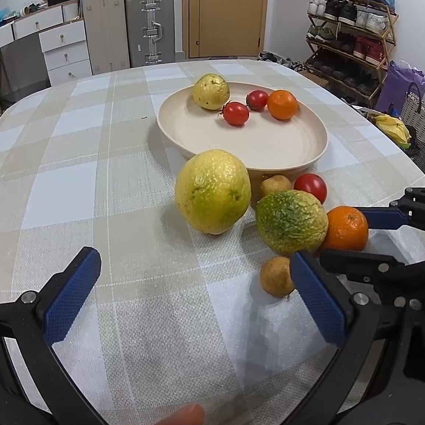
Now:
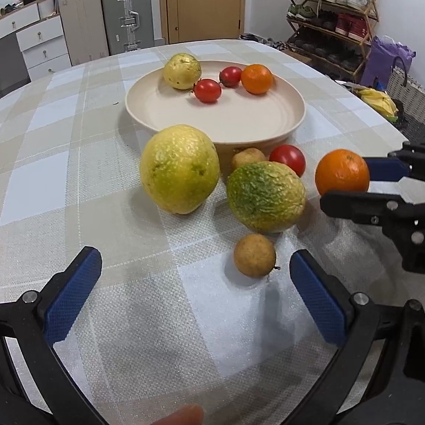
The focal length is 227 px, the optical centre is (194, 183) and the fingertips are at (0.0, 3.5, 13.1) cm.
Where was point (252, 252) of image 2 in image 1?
[278, 273]
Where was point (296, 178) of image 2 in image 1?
[321, 208]
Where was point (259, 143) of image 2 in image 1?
[286, 171]
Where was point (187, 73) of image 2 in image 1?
[217, 94]
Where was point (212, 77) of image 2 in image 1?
[240, 100]
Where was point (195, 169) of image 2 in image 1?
[231, 194]
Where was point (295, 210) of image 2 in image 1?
[319, 237]
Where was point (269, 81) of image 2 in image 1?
[293, 108]
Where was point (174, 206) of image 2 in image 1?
[208, 228]
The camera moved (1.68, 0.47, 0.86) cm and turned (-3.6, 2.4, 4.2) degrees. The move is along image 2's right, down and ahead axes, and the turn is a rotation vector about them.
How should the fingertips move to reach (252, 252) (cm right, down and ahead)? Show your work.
Match in image 1: (278, 273)
Lens distortion: too large to triangulate
Depth ≈ 11.6 cm
Right of the camera ≈ 3.1 cm
Down from the camera ≈ 3.7 cm
Offset = (right, down, depth) − fingertips = (3.1, 3.7, 11.6) − (0.0, 3.5, 13.1) = (3.1, 0.2, -1.5) cm
Would closing now pinch that exact spot? maybe
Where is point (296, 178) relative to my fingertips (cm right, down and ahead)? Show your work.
Match in image 1: (321, 208)
Lens distortion: too large to triangulate
Depth ≈ 12.7 cm
Right of the camera ≈ 6.2 cm
Down from the camera ≈ -0.3 cm
Offset = (right, down, depth) − fingertips = (6.2, -0.3, 12.7) − (0.0, 3.5, 13.1) = (6.2, -3.8, -0.4) cm
Would closing now pinch that exact spot? no
